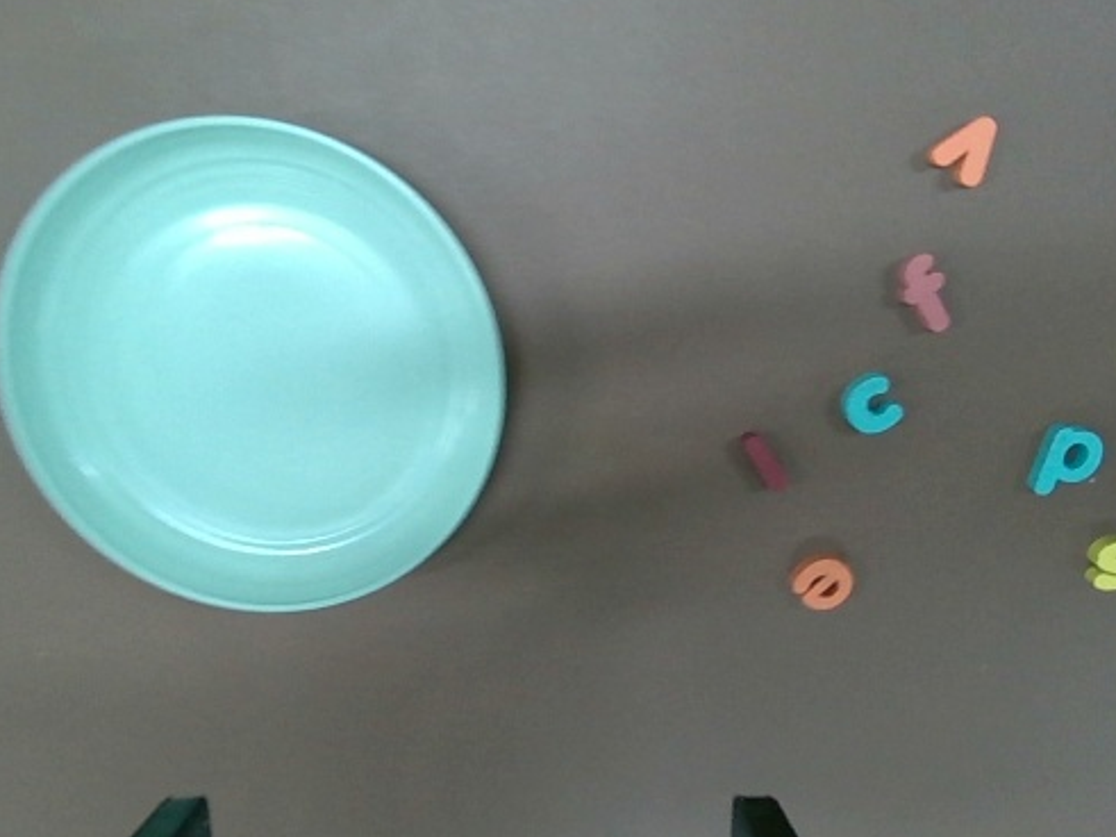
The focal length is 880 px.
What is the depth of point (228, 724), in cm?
42.3
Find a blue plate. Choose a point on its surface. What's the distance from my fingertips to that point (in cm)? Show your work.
Where the fingertips would meet: pixel (474, 816), depth: about 16.4 cm
Blue plate: pixel (246, 349), depth: about 36.0 cm
Ahead = object depth - fingertip depth = 36.0 - 16.4 = 19.6 cm
Right of the fingertips: about -10.5 cm
Down from the fingertips: about -11.7 cm
Straight-line distance = sqrt(ahead^2 + right^2 + down^2) = sqrt(19.6^2 + (-10.5)^2 + (-11.7)^2) = 25.1 cm
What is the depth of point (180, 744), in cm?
42.6
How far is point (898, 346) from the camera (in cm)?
37.0
